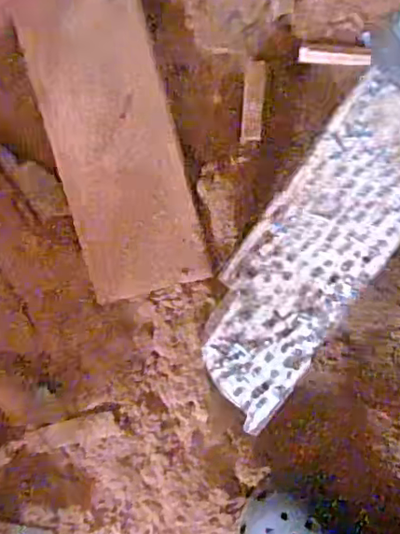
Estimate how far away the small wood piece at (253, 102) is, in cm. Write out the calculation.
Opposite edges: (256, 61), (251, 142)
Real size ~ 7.6 cm
Size in the image = sqrt((256 - 251)**2 + (142 - 61)**2) = 81 px
Focal length ~ 570 px
Distance = focal length * real size / size in the image = 570 * 7.6 / 81 = 53.5 cm
